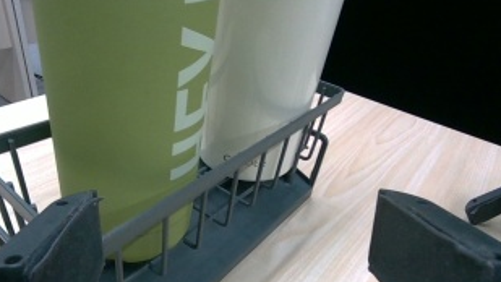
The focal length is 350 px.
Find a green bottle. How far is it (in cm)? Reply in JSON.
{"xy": [127, 38], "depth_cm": 11.4}
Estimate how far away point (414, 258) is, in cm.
7.9
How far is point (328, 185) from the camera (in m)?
0.346
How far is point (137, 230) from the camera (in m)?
0.138
